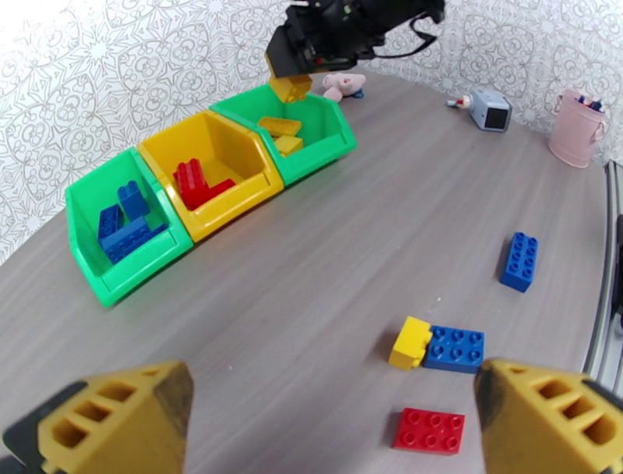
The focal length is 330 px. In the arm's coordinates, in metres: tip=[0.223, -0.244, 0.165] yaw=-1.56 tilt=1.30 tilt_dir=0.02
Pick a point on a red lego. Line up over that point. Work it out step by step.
Red lego: at (429, 432)
Going straight down, the gripper lands at: (336, 447)
Gap right in the picture ≈ 0.066 m
Gap up in the picture ≈ 0.002 m
Picture right, in the arm's axes = (cos(yaw), sin(yaw)) = (cos(-1.56), sin(-1.56)) = (0.011, -1.000)
Picture up, in the arm's axes = (-sin(yaw), cos(yaw)) = (1.000, 0.011)
Move = gap right * picture right + gap up * picture up = 0.066 * (0.011, -1.000) + 0.002 * (1.000, 0.011) = (0.003, -0.066) m
New position = tip + move = (0.223, -0.244) + (0.003, -0.066) = (0.226, -0.310) m
Distance to move = sqrt(0.003^2 + (-0.066)^2) = 0.066 m
Lined up before moving (within 0.02 m)? 0.066 >= 0.02, so no
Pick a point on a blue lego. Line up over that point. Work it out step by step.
Blue lego: at (455, 349)
Going straight down, the gripper lands at: (336, 447)
Gap right in the picture ≈ 0.095 m
Gap up in the picture ≈ 0.066 m
Picture right, in the arm's axes = (cos(yaw), sin(yaw)) = (cos(-1.56), sin(-1.56)) = (0.011, -1.000)
Picture up, in the arm's axes = (-sin(yaw), cos(yaw)) = (1.000, 0.011)
Move = gap right * picture right + gap up * picture up = 0.095 * (0.011, -1.000) + 0.066 * (1.000, 0.011) = (0.067, -0.094) m
New position = tip + move = (0.223, -0.244) + (0.067, -0.094) = (0.290, -0.338) m
Distance to move = sqrt(0.067^2 + (-0.094)^2) = 0.115 m
Lined up before moving (within 0.02 m)? 0.115 >= 0.02, so no
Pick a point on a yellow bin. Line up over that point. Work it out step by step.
Yellow bin: at (230, 152)
Going straight down, the gripper lands at: (336, 447)
Gap right in the picture ≈ -0.132 m
Gap up in the picture ≈ 0.339 m
Picture right, in the arm's axes = (cos(yaw), sin(yaw)) = (cos(-1.56), sin(-1.56)) = (0.011, -1.000)
Picture up, in the arm's axes = (-sin(yaw), cos(yaw)) = (1.000, 0.011)
Move = gap right * picture right + gap up * picture up = -0.132 * (0.011, -1.000) + 0.339 * (1.000, 0.011) = (0.338, 0.136) m
New position = tip + move = (0.223, -0.244) + (0.338, 0.136) = (0.561, -0.108) m
Distance to move = sqrt(0.338^2 + 0.136^2) = 0.364 m
Lined up before moving (within 0.02 m)? 0.364 >= 0.02, so no
